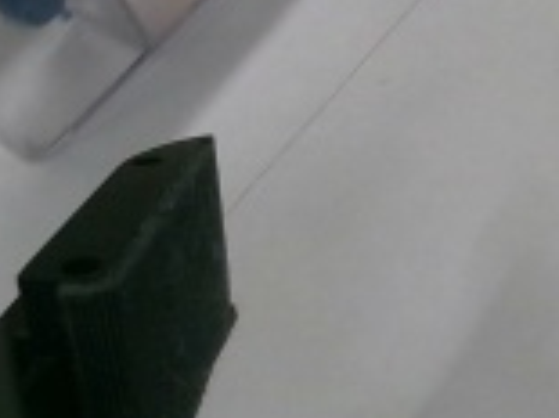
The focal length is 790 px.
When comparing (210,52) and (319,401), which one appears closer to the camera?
(319,401)

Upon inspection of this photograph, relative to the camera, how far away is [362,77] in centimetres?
19.9

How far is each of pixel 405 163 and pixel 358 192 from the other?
0.013 meters

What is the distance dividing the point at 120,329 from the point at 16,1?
0.149 metres

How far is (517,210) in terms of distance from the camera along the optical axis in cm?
16.7

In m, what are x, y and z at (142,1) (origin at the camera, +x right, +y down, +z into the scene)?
(-0.036, -0.056, 0.228)

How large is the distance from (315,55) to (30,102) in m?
0.077

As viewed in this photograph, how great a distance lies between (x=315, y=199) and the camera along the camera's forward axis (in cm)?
18.3

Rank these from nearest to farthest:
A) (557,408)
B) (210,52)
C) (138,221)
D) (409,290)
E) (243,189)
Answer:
1. (138,221)
2. (557,408)
3. (409,290)
4. (243,189)
5. (210,52)

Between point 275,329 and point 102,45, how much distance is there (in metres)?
0.102

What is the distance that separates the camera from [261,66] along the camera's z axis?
0.687ft

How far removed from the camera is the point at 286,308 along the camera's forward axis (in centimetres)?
17.1

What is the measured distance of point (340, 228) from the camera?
0.178m

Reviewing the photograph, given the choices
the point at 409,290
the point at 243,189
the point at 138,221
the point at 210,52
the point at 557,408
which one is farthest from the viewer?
the point at 210,52

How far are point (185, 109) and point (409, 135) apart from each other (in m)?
0.059

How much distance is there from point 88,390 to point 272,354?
0.090m

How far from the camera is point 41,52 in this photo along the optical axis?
0.232 m

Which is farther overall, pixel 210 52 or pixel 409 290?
pixel 210 52

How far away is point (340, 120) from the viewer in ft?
0.635

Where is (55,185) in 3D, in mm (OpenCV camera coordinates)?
(-55, -5, 207)

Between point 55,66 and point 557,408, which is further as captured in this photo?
point 55,66

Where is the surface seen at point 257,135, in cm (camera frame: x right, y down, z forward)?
(-0.4, -1.8, 19.8)

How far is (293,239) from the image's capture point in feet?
0.589
